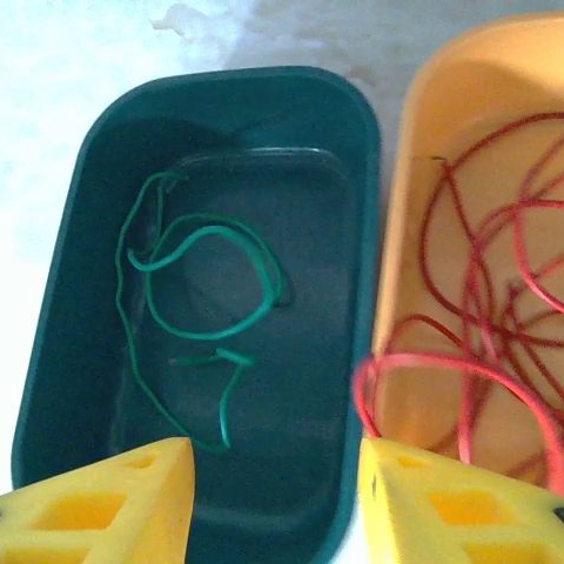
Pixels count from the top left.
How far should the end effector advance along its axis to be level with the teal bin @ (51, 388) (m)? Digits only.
0.117
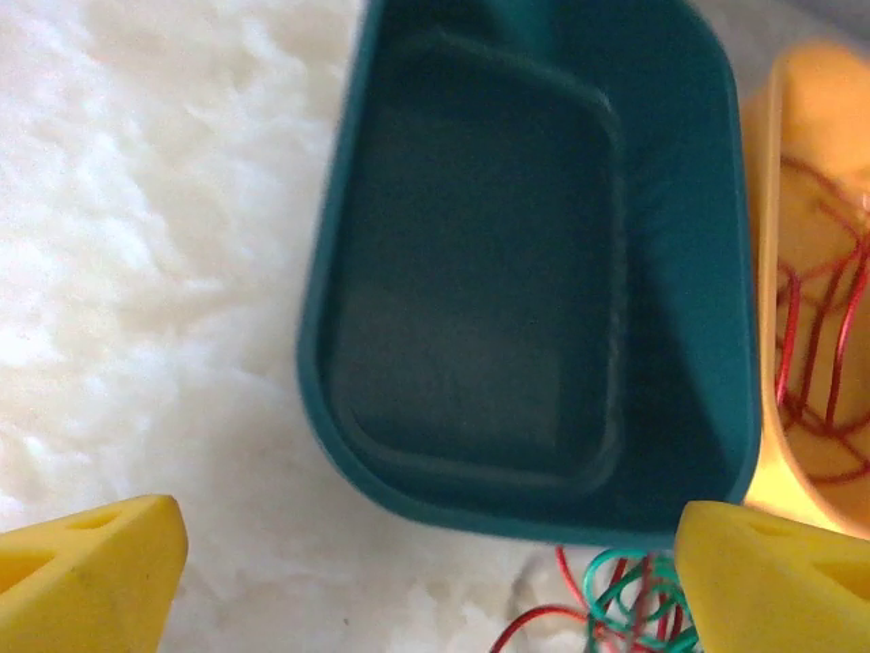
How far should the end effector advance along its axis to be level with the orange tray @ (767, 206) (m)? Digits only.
0.153
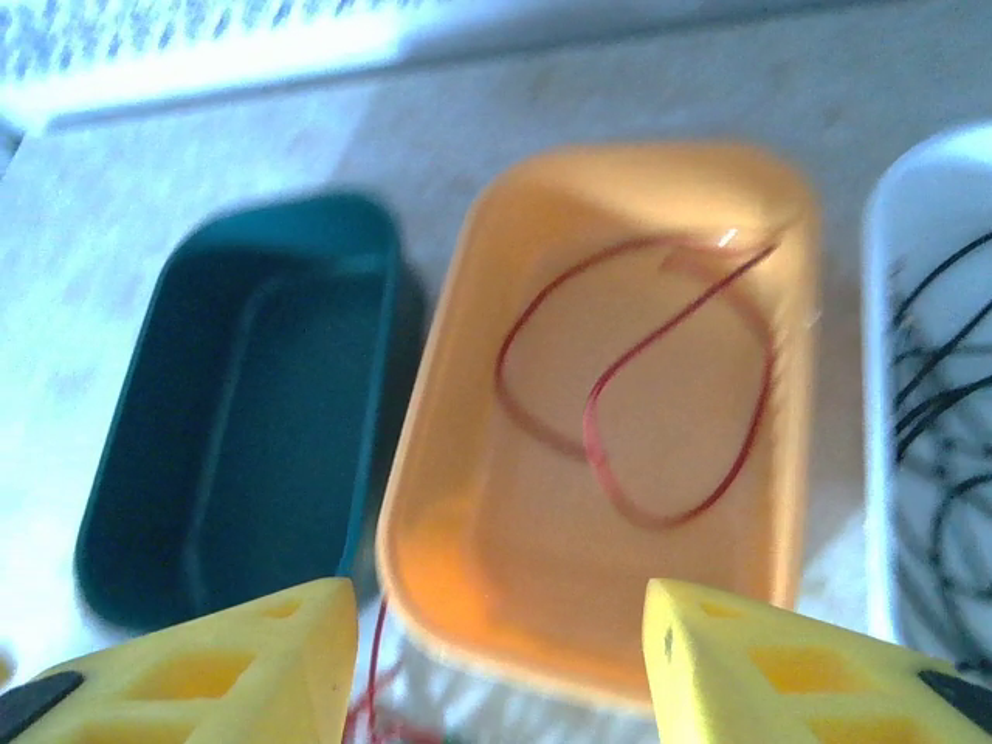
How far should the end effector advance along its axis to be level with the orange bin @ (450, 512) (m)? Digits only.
0.173
